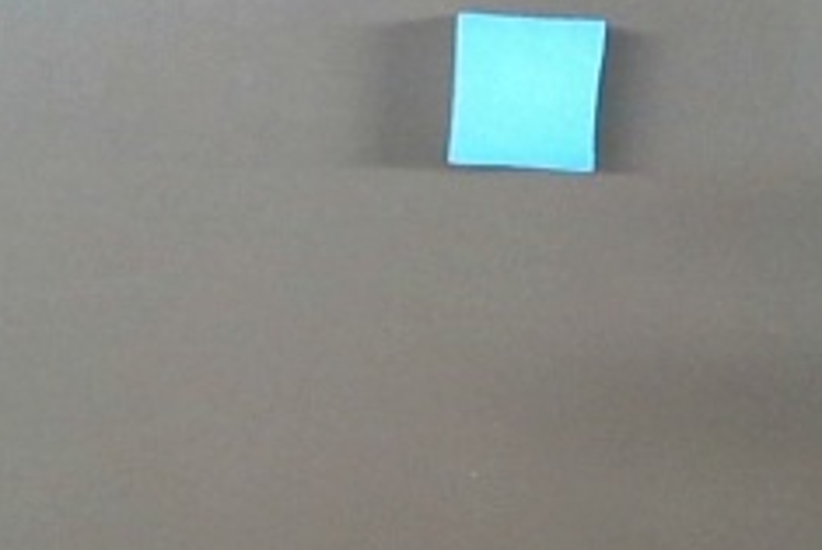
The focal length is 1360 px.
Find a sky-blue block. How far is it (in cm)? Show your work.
Pixel: (526, 68)
Edges: (522, 165), (530, 18)
Size in pixels = √((530 - 522)² + (165 - 18)²) = 147 px
Physical size ≈ 5.9 cm
Depth = focal length · physical size / size in pixels = 1360 · 5.9 / 147 = 54.6 cm
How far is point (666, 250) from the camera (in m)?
0.615
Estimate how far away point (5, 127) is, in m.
0.617
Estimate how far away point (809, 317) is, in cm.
61.7
